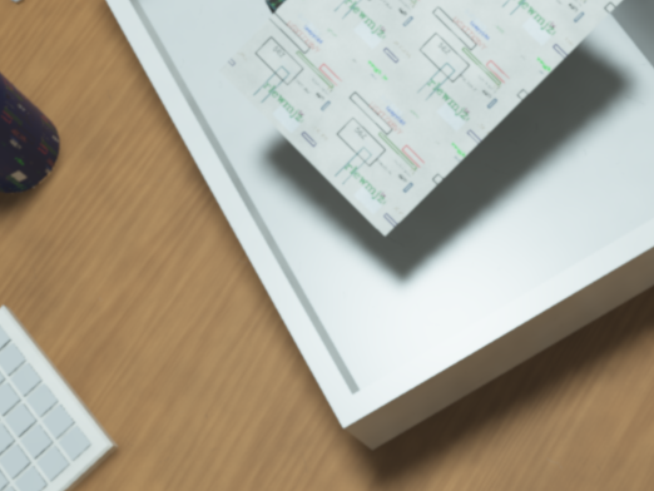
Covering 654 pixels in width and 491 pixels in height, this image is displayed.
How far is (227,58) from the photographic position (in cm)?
73.0

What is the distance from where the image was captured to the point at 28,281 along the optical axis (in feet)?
2.325

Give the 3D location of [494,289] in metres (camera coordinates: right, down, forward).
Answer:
(0.107, 0.028, 0.648)

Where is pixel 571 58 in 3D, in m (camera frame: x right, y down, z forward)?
(0.166, -0.127, 0.685)

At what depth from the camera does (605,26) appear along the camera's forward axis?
27.06 inches

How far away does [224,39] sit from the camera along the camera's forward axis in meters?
0.735

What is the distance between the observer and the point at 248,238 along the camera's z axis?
561mm

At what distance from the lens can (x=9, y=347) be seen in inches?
26.69

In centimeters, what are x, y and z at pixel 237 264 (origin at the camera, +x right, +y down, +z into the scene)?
(-6.1, 1.3, 68.6)

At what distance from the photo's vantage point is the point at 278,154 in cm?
70.1

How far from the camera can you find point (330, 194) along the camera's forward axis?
68.6 centimetres

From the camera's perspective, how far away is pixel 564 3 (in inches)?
22.66
